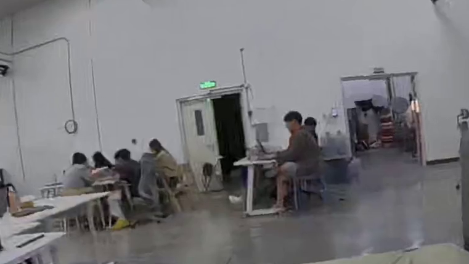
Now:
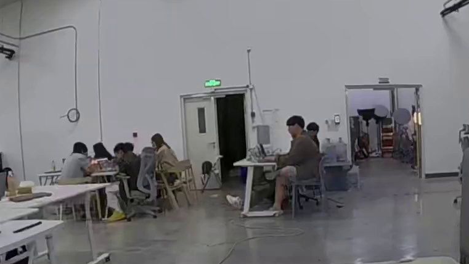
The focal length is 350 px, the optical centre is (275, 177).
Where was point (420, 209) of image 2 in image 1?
[423, 197]
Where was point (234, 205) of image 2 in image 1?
[237, 205]
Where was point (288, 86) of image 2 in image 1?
[282, 82]
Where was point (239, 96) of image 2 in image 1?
[235, 96]
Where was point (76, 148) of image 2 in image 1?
[76, 159]
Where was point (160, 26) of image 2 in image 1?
[151, 31]
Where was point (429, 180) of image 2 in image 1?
[430, 167]
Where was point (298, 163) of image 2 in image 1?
[297, 158]
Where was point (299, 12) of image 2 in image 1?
[289, 7]
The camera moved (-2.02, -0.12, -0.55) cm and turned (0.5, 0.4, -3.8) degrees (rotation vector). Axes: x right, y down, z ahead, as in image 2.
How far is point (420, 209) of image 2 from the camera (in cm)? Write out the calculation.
Same point in image 1: (423, 197)
Lens distortion: too large to triangulate
Estimated depth ≈ 476.8 cm
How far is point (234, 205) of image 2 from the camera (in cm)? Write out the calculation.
Same point in image 1: (237, 205)
Lens distortion: small
Without the rotation = (237, 205) rotated by (-0.5, -0.4, 3.8) degrees = (233, 205)
Parallax in x = 233 - 234 = -1 px, too small to triangulate
Estimated depth ≈ 551.3 cm
